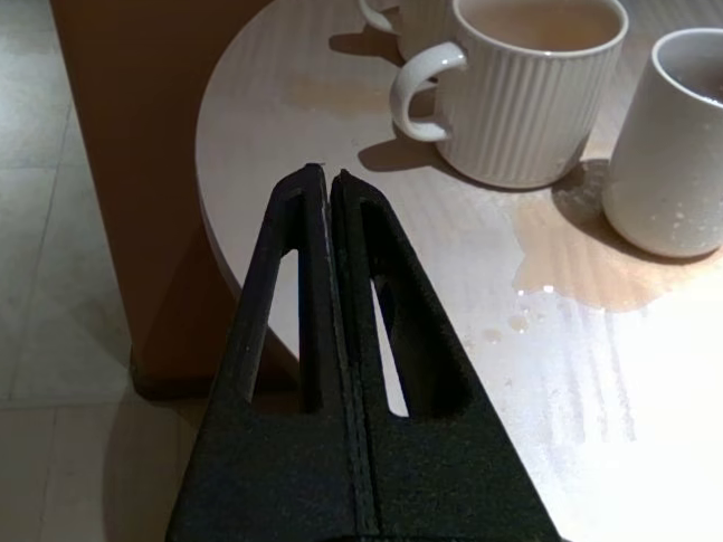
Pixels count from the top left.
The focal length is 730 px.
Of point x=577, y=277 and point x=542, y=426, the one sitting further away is point x=577, y=277.
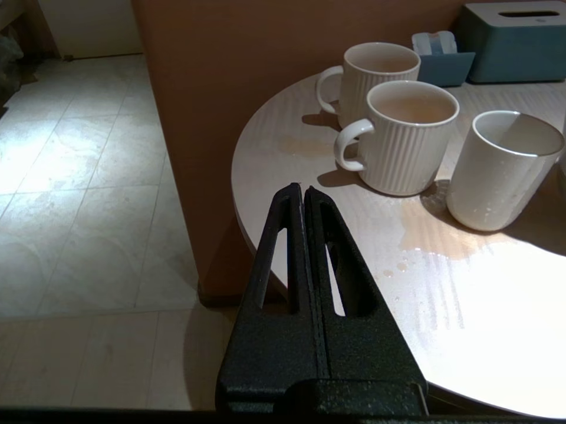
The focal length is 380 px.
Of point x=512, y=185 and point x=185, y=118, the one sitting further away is point x=185, y=118.
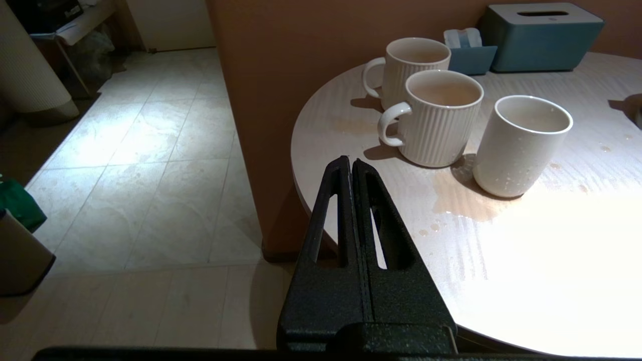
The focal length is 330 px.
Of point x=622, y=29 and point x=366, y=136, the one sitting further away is point x=622, y=29.
